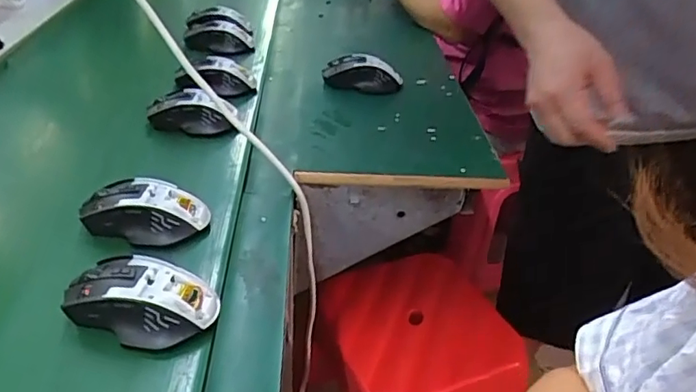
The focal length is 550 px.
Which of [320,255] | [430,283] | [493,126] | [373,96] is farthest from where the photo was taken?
[493,126]

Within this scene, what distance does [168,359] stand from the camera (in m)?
0.41

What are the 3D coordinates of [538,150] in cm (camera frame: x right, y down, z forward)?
(28.1, -6.7, 81.1)

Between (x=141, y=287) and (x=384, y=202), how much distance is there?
1.057 ft

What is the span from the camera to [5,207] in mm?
1236

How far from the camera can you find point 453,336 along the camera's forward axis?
855 mm

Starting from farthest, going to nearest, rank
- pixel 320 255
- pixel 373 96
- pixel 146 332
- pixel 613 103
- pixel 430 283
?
pixel 430 283 > pixel 373 96 > pixel 320 255 > pixel 613 103 > pixel 146 332

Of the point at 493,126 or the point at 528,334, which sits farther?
the point at 493,126

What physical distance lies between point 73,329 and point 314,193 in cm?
29.6

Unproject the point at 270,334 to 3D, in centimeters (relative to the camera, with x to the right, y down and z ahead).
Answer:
(-6.0, 10.7, 42.5)

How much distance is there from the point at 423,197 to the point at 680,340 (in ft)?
1.33

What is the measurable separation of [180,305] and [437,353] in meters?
0.50

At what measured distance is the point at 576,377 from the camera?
1.304 ft

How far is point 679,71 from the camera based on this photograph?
0.62 metres

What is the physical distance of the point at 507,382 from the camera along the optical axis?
2.644 ft

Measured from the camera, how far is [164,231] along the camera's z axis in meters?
0.51

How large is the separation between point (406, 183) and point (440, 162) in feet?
0.18

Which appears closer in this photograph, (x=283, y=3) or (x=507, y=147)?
(x=283, y=3)

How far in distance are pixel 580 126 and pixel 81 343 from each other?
0.50m

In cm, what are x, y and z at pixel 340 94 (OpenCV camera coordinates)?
(-1.0, -14.6, 79.6)

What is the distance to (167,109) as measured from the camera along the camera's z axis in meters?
0.68

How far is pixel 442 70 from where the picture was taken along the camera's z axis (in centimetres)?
115.9
